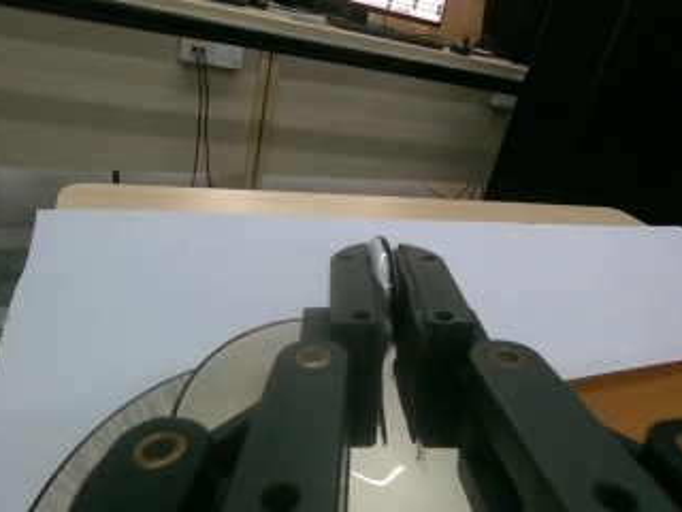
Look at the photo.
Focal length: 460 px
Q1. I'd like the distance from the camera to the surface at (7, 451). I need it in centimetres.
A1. 18.9 cm

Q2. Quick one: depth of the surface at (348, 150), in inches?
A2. 64.1 in

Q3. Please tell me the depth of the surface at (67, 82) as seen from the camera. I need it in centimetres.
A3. 113.6 cm

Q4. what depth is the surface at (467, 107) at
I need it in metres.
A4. 1.739 m

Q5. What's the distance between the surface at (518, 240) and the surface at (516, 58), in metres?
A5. 1.662 m

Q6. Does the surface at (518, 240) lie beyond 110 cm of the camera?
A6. No

